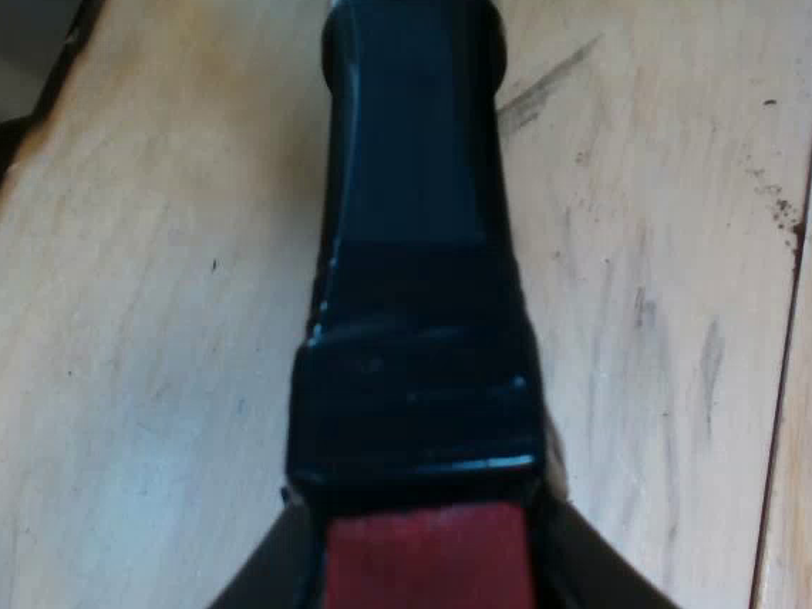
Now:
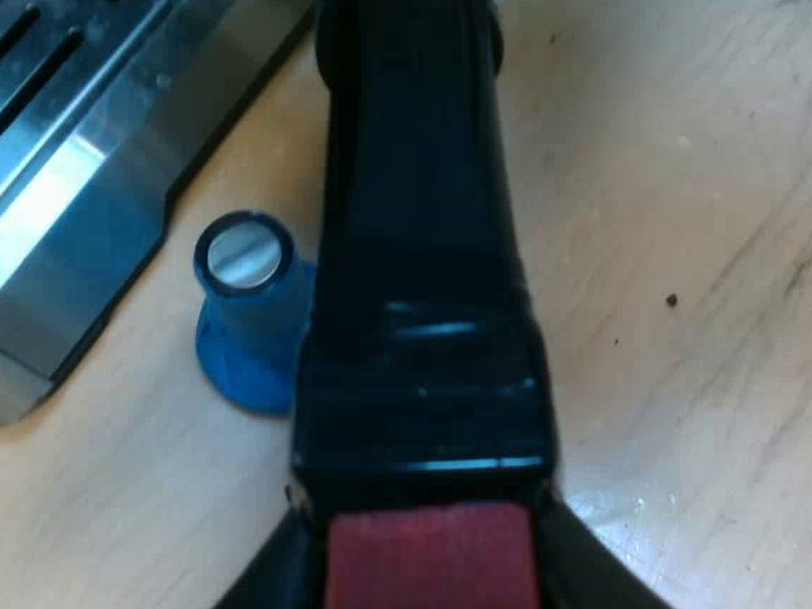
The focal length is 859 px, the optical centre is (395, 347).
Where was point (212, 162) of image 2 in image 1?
out of view
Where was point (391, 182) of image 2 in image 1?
moved
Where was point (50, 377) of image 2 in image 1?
out of view
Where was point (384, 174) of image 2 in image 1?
moved
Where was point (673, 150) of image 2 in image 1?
hidden
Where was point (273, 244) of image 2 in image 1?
out of view
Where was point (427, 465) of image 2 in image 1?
moved
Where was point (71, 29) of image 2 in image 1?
out of view
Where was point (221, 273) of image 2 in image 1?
out of view
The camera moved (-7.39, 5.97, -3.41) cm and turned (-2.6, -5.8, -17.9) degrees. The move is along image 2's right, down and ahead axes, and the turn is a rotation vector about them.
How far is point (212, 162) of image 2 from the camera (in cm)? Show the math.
Same point in image 1: out of view, so can't triangulate
Depth ≈ 29.7 cm
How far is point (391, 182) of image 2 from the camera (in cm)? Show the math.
Same point in image 1: it moved, so can't triangulate
Depth ≈ 9.7 cm
